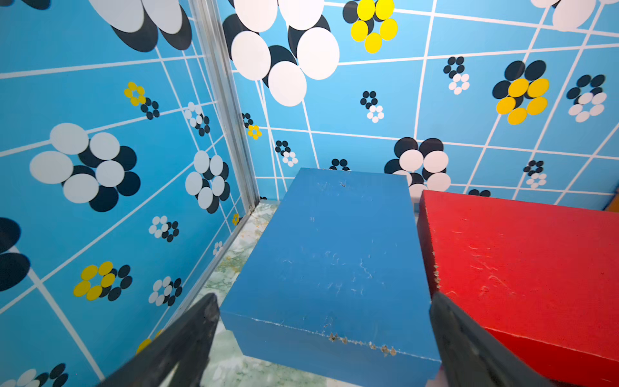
1. How far off is the red shoebox @ x=523, y=261 from the hand's fingertips? Give it in cm. Answer in JSON.
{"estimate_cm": 34.9}
